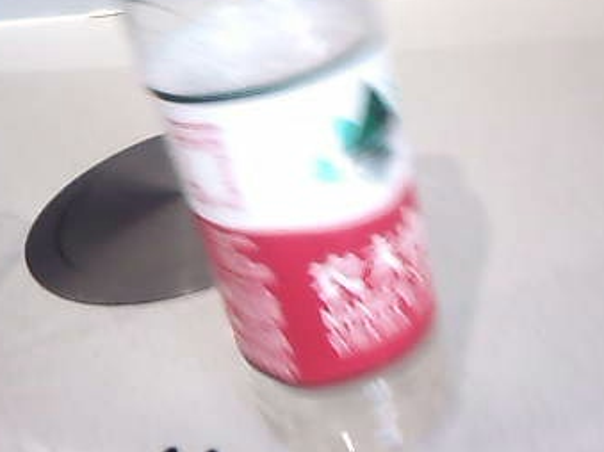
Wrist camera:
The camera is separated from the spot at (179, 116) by 0.192m.
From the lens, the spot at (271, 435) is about 0.273m away.
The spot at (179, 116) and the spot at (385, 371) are 0.086m apart.
